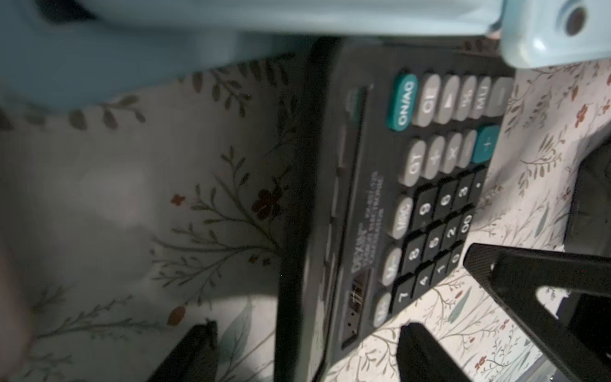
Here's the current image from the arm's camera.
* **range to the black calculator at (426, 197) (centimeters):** 13
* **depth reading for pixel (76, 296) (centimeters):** 10
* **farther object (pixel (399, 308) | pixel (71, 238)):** pixel (399, 308)
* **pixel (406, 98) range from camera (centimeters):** 9
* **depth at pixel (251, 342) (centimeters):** 14
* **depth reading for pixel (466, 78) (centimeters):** 11
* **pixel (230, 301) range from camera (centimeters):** 13
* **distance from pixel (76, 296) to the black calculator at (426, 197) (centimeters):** 13
